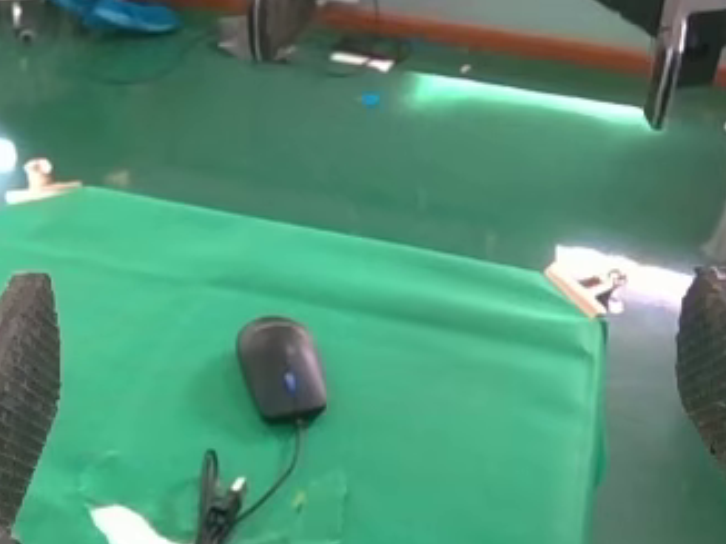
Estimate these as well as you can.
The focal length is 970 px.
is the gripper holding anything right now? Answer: no, the gripper is open and isn't holding anything.
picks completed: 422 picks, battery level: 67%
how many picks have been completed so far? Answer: 422 picks have been completed so far.
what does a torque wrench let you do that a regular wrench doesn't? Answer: it lets you tighten a bolt to a specific torque so it isn't too loose or too tight.
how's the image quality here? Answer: a bit soft and blurry, with bright glare on the floor
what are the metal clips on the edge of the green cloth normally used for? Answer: they're normally used to grip things like paper or cloth and hold them in place.
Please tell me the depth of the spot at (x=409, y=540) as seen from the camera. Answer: 64 cm
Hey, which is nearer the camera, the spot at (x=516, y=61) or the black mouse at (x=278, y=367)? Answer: the black mouse at (x=278, y=367)
